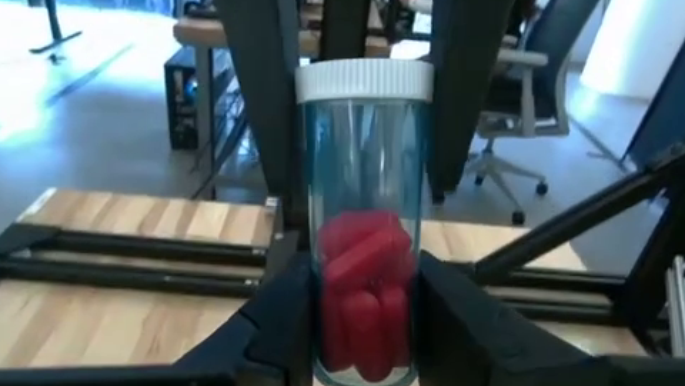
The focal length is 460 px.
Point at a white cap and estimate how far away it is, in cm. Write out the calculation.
Position in the image: (361, 77)
Edge pixels: (296, 81), (432, 79)
Size in pixels = √((432 - 296)² + (81 - 79)²) = 136 px
Actual size ≈ 2.5 cm
Depth = focal length · actual size / size in pixels = 460 · 2.5 / 136 = 8.5 cm
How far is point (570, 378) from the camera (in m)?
0.045
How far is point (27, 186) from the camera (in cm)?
215.2
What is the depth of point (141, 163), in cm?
240.7
